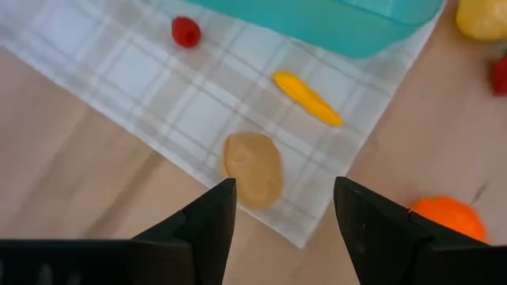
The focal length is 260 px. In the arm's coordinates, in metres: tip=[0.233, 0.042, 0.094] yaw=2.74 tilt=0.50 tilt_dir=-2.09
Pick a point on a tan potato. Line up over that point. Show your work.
Tan potato: pixel (253, 168)
Spot straight below the gripper: (264, 187)
Error right in the picture ≈ -0.008 m
Error up in the picture ≈ 0.013 m
Picture right, in the arm's axes = (cos(yaw), sin(yaw)) = (cos(2.74), sin(2.74)) = (-0.920, 0.391)
Picture up, in the arm's axes = (-sin(yaw), cos(yaw)) = (-0.391, -0.920)
Move = error right * picture right + error up * picture up = -0.008 * (-0.920, 0.391) + 0.013 * (-0.391, -0.920) = (0.002, -0.015) m
Target = tip + move = (0.233, 0.042) + (0.002, -0.015) = (0.235, 0.027) m
Length of the move = sqrt(0.002^2 + (-0.015)^2) = 0.015 m
Lined up before moving (within 0.02 m)? 0.015 < 0.02, so yes
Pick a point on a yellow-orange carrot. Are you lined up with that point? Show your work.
Yellow-orange carrot: pixel (306, 98)
Spot straight below the gripper: (264, 187)
Error right in the picture ≈ 0.035 m
Error up in the picture ≈ 0.069 m
Picture right, in the arm's axes = (cos(yaw), sin(yaw)) = (cos(2.74), sin(2.74)) = (-0.920, 0.391)
Picture up, in the arm's axes = (-sin(yaw), cos(yaw)) = (-0.391, -0.920)
Move = error right * picture right + error up * picture up = 0.035 * (-0.920, 0.391) + 0.069 * (-0.391, -0.920) = (-0.059, -0.050) m
Target = tip + move = (0.233, 0.042) + (-0.059, -0.050) = (0.174, -0.008) m
Length of the move = sqrt((-0.059)^2 + (-0.050)^2) = 0.077 m
Lined up (within 0.02 m)? 0.077 >= 0.02, so no
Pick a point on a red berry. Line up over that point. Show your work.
Red berry: pixel (184, 32)
Spot straight below the gripper: (264, 187)
Error right in the picture ≈ -0.062 m
Error up in the picture ≈ 0.123 m
Picture right, in the arm's axes = (cos(yaw), sin(yaw)) = (cos(2.74), sin(2.74)) = (-0.920, 0.391)
Picture up, in the arm's axes = (-sin(yaw), cos(yaw)) = (-0.391, -0.920)
Move = error right * picture right + error up * picture up = -0.062 * (-0.920, 0.391) + 0.123 * (-0.391, -0.920) = (0.009, -0.137) m
Target = tip + move = (0.233, 0.042) + (0.009, -0.137) = (0.242, -0.095) m
Length of the move = sqrt(0.009^2 + (-0.137)^2) = 0.137 m
Lined up before moving (within 0.02 m)? 0.137 >= 0.02, so no
